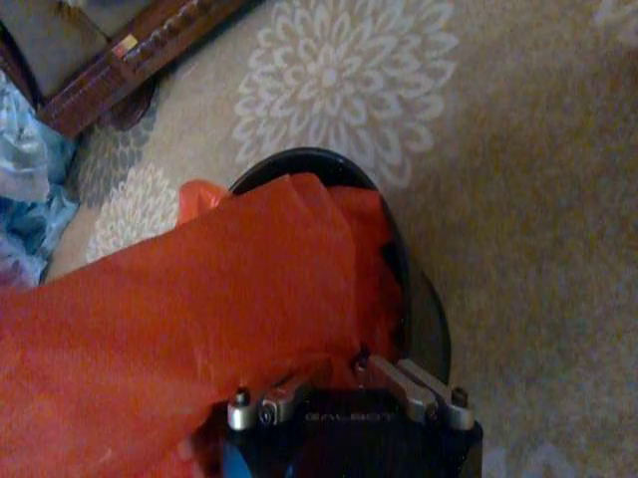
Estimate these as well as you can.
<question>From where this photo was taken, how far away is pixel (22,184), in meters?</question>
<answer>0.792 meters</answer>
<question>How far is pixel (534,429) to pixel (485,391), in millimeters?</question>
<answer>57 millimeters</answer>
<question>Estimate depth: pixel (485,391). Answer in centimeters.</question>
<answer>40.2 centimeters</answer>
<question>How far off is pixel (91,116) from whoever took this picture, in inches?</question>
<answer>30.3 inches</answer>
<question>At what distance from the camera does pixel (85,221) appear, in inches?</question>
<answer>33.6 inches</answer>
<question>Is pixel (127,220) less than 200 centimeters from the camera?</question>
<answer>yes</answer>
